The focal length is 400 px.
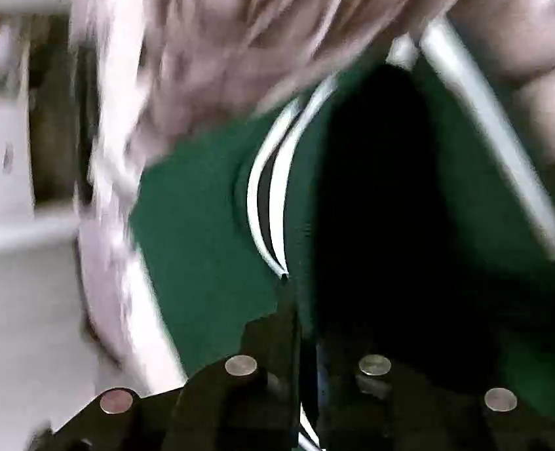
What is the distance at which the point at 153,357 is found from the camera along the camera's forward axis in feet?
2.149

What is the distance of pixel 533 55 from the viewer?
0.554 feet

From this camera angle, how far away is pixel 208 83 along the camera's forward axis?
0.377m

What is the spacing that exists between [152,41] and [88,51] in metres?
0.298

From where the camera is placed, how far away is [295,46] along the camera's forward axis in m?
0.287

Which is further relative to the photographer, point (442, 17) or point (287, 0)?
point (287, 0)

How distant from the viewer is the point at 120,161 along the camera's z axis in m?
0.586

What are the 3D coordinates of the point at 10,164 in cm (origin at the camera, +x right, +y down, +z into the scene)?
(-103.0, -20.4, 130.4)

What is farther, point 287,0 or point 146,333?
point 146,333

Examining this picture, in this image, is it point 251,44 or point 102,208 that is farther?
point 102,208

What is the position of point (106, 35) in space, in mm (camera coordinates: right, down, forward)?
(-286, -301, 569)

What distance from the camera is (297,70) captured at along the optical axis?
11.44 inches

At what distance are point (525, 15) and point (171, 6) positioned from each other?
37.8 cm

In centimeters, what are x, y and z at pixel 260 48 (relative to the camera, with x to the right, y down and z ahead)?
(-1.6, -14.6, 31.5)

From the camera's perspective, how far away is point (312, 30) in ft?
0.891

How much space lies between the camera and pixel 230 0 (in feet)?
1.086

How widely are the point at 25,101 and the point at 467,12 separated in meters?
1.592

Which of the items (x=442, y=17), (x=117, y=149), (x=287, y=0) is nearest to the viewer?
(x=442, y=17)

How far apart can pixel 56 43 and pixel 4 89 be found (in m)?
0.285

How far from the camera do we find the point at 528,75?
17.4 centimetres

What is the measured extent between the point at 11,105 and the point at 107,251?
1.013m

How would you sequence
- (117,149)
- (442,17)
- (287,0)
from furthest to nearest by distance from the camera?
(117,149) → (287,0) → (442,17)

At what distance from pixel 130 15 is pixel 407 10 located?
43.5 cm
